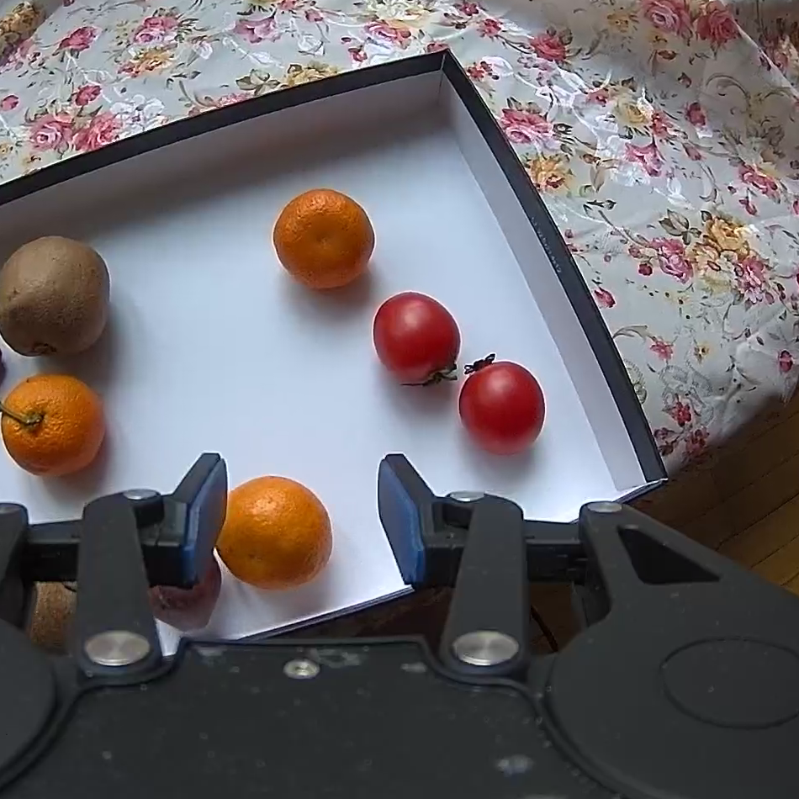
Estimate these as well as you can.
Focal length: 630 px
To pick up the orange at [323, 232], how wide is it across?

3.9 cm

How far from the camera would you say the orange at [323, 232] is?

25.0 cm

